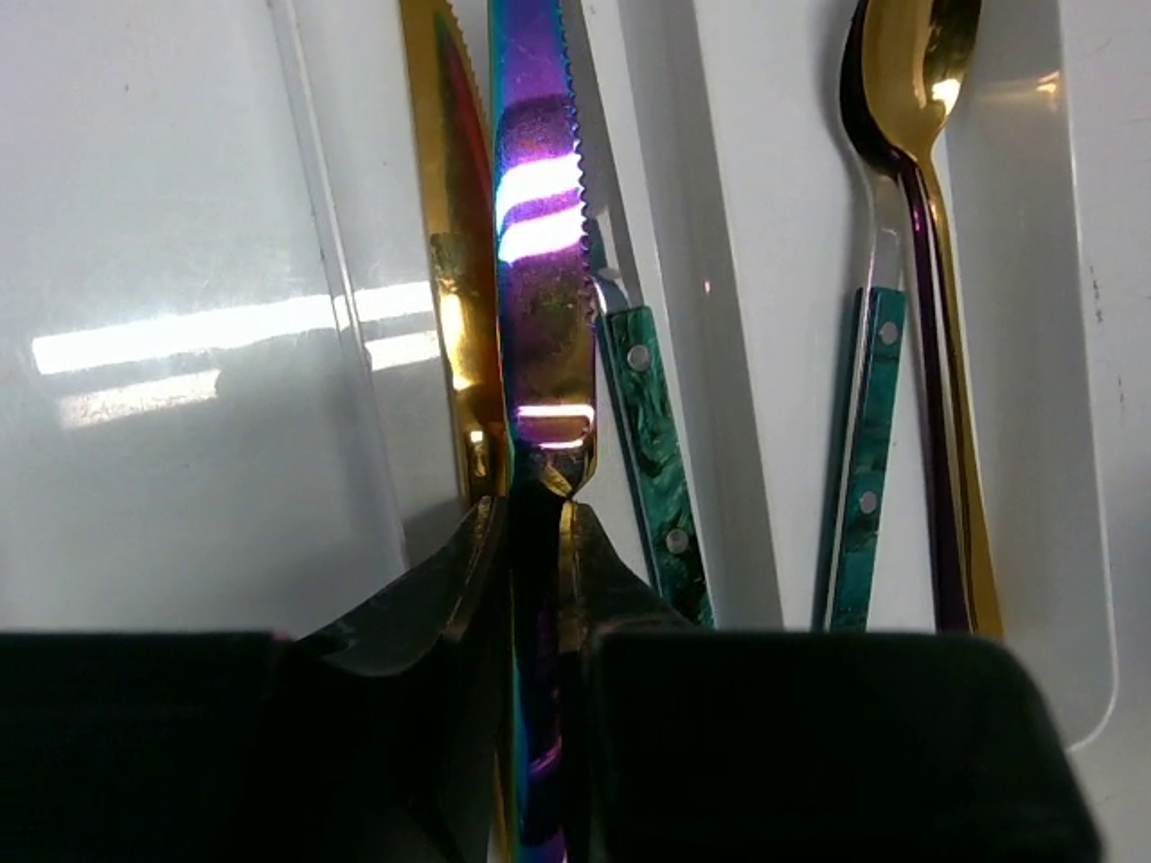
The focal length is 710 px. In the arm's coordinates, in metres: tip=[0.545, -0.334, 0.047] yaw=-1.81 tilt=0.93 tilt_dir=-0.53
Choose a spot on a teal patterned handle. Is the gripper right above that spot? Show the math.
Teal patterned handle: pixel (882, 306)
Where the gripper would land: (536, 517)
Error right in the picture ≈ 0.099 m
Error up in the picture ≈ 0.052 m
Picture right, in the arm's axes = (cos(yaw), sin(yaw)) = (cos(-1.81), sin(-1.81)) = (-0.237, -0.972)
Picture up, in the arm's axes = (-sin(yaw), cos(yaw)) = (0.972, -0.237)
Move = error right * picture right + error up * picture up = 0.099 * (-0.237, -0.972) + 0.052 * (0.972, -0.237) = (0.027, -0.109) m
Goal = tip + move = (0.545, -0.334) + (0.027, -0.109) = (0.572, -0.443) m
Length of the move = sqrt(0.027^2 + (-0.109)^2) = 0.112 m
Lined up (within 0.02 m)? 0.112 >= 0.02, so no
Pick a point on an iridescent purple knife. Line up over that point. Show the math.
Iridescent purple knife: pixel (542, 238)
Where the gripper would land: (536, 517)
Error right in the picture ≈ -0.004 m
Error up in the picture ≈ 0.055 m
Picture right, in the arm's axes = (cos(yaw), sin(yaw)) = (cos(-1.81), sin(-1.81)) = (-0.237, -0.972)
Picture up, in the arm's axes = (-sin(yaw), cos(yaw)) = (0.972, -0.237)
Move = error right * picture right + error up * picture up = -0.004 * (-0.237, -0.972) + 0.055 * (0.972, -0.237) = (0.054, -0.009) m
Goal = tip + move = (0.545, -0.334) + (0.054, -0.009) = (0.599, -0.343) m
Length of the move = sqrt(0.054^2 + (-0.009)^2) = 0.055 m
Lined up to begin with (within 0.02 m)? 0.055 >= 0.02, so no
